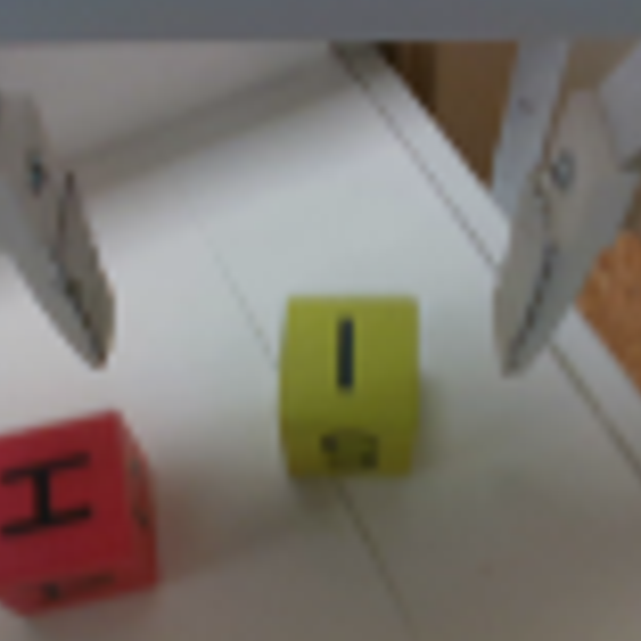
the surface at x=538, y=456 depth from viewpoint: 0.222 m
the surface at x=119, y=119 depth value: 0.278 m
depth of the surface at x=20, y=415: 0.240 m
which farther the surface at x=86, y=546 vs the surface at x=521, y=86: The surface at x=521, y=86
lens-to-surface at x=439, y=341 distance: 0.241 m
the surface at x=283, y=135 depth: 0.283 m
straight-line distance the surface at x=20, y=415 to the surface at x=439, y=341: 0.118 m
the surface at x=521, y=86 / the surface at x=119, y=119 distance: 0.150 m
